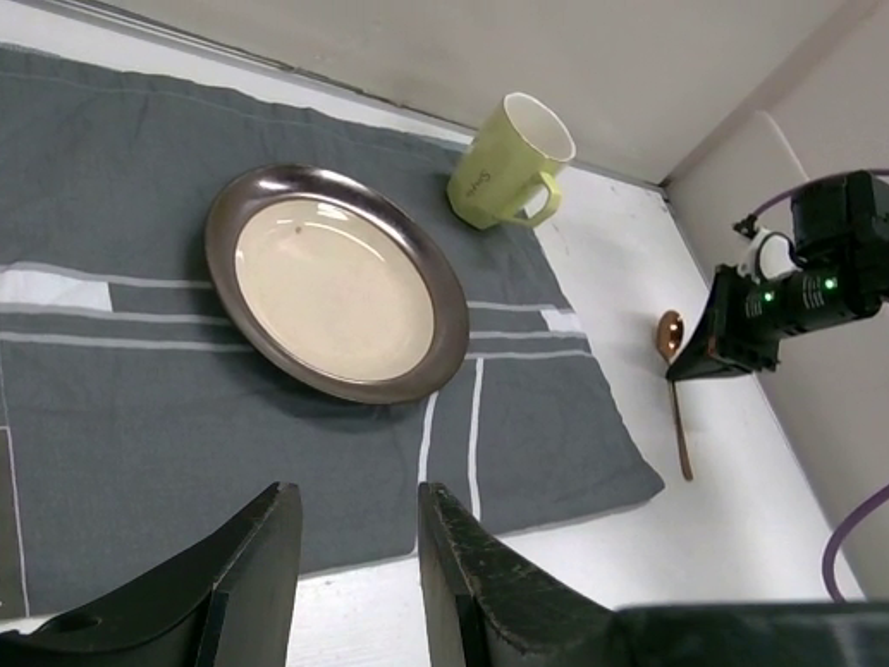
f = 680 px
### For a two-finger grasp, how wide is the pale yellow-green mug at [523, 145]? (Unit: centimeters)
Close to 10.0 cm.

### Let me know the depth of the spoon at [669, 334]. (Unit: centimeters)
Looks like 75.3 cm.

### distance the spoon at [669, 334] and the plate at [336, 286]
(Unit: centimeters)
About 42.1 cm, straight-line.

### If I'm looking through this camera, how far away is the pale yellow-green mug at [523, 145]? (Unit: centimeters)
It's about 58.5 cm away.

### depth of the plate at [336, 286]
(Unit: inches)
Close to 21.0 in.

